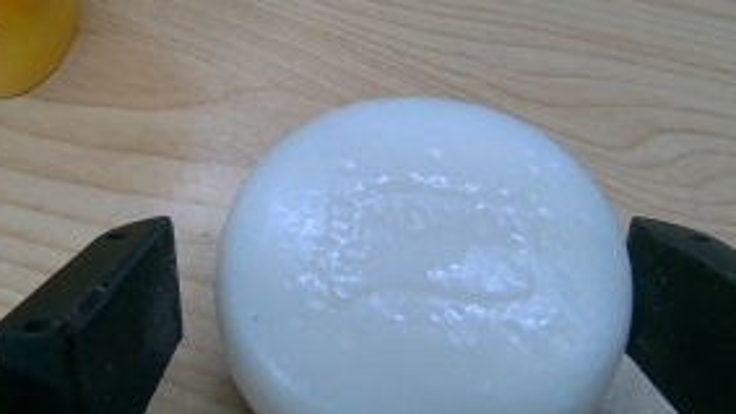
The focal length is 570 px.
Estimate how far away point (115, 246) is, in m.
0.08
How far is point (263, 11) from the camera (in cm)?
15.7
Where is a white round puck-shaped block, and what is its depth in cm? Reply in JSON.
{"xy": [425, 269], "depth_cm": 7.3}
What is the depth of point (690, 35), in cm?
15.4
